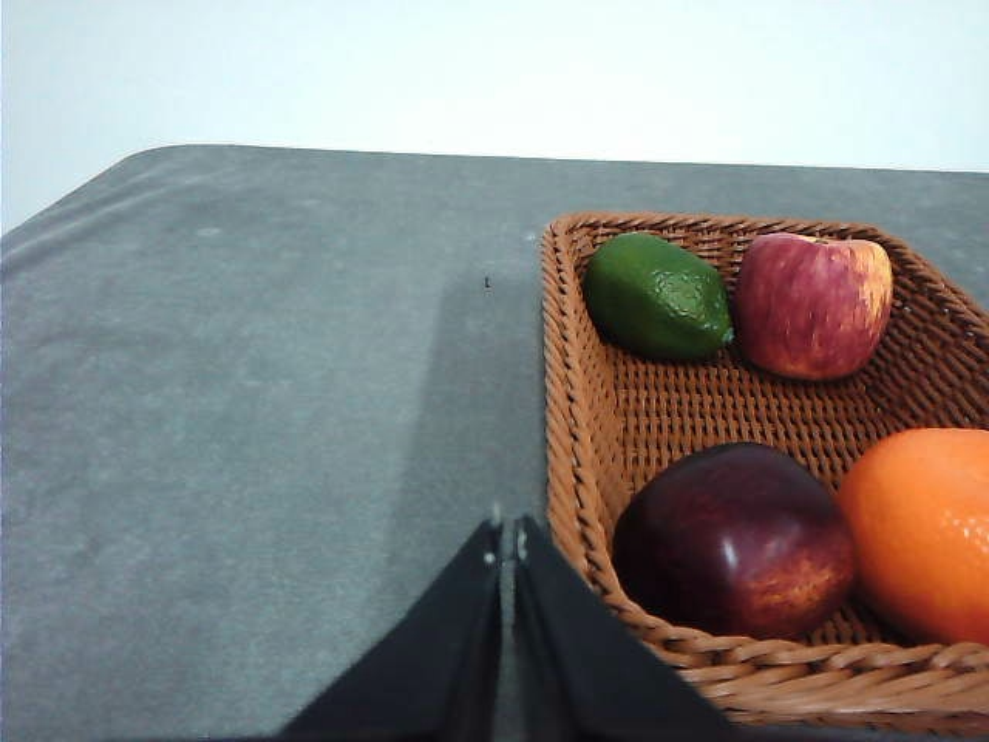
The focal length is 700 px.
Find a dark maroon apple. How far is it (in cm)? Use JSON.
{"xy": [736, 538], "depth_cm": 19.4}
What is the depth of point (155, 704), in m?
0.218
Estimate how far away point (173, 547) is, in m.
0.271
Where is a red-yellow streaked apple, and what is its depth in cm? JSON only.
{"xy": [815, 306], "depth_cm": 32.1}
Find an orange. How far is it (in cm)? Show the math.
Location: (924, 529)
Edges: (913, 430), (913, 631)
Size in pixels = 631 − 430 = 201 px
Physical size ≈ 6.4 cm
Depth = focal length × physical size / size in pixels = 700 × 6.4 / 201 = 22.3 cm
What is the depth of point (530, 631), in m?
0.094
